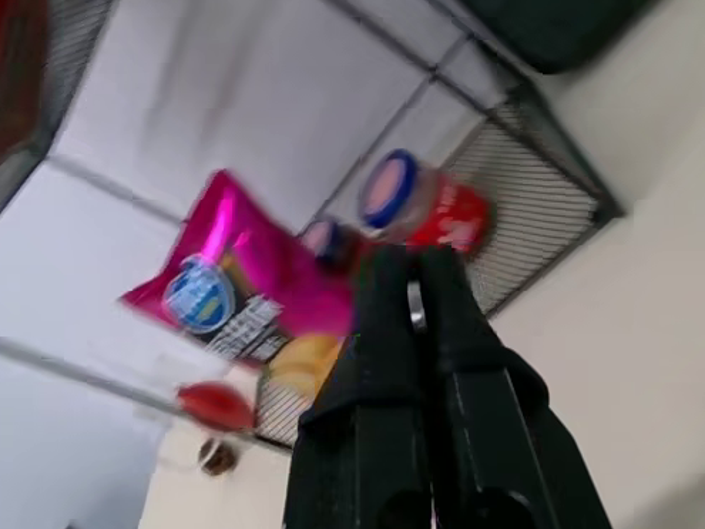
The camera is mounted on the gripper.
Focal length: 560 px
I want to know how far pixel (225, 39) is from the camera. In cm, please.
49.3 centimetres

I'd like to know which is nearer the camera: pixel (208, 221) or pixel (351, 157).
pixel (208, 221)

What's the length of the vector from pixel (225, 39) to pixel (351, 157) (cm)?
15.8 centimetres

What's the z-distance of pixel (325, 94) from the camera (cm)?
51.9 centimetres

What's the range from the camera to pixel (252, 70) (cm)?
51.0 centimetres

